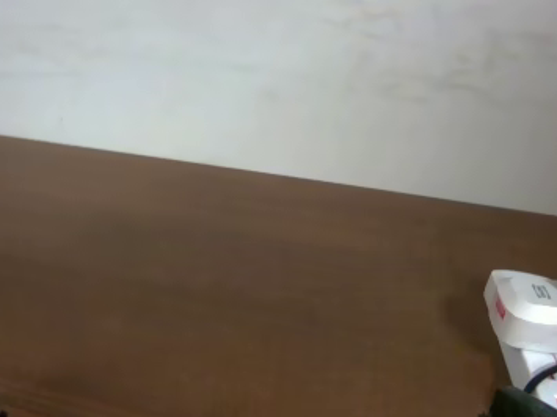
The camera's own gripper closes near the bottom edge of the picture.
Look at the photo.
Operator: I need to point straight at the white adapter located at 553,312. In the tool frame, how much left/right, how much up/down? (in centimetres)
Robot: right: 19.7 cm / down: 11.9 cm
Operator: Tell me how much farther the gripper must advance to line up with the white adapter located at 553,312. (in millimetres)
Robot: 203 mm
